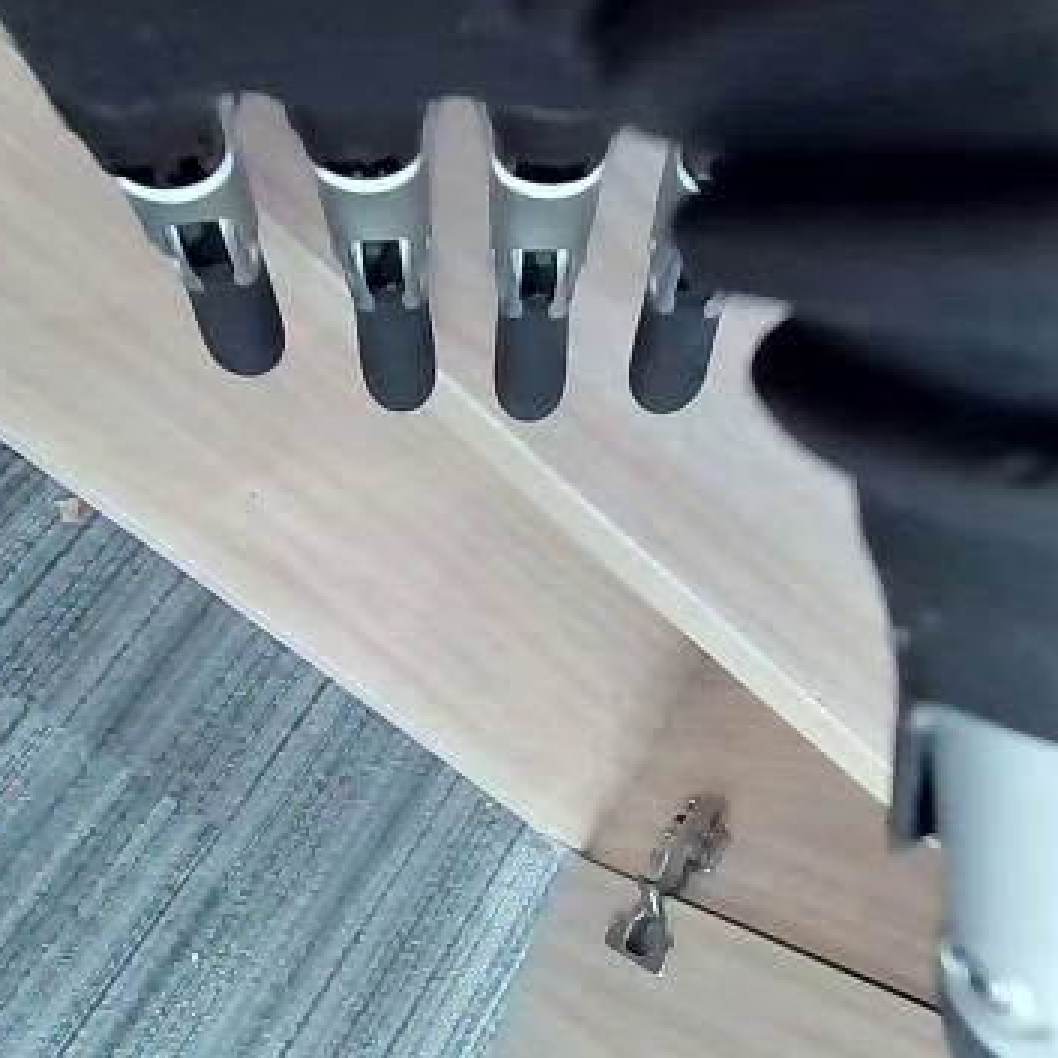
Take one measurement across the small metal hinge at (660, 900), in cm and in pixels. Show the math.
Real size ≈ 10.8 cm
Edges: (629, 961), (714, 795)
Apparent size = √((714 − 629)² + (961 − 795)²) = 186 px
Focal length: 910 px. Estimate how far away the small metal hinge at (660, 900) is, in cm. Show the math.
Distance from the camera = focal length × real size / apparent size = 910 × 10.8 / 186 = 52.8 cm
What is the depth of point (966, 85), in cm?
4.4
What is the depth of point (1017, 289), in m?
0.04
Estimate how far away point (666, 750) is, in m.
0.61
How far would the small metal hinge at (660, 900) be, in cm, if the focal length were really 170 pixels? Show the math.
Distance from the camera = focal length × real size / apparent size = 170 × 10.8 / 186 = 9.9 cm
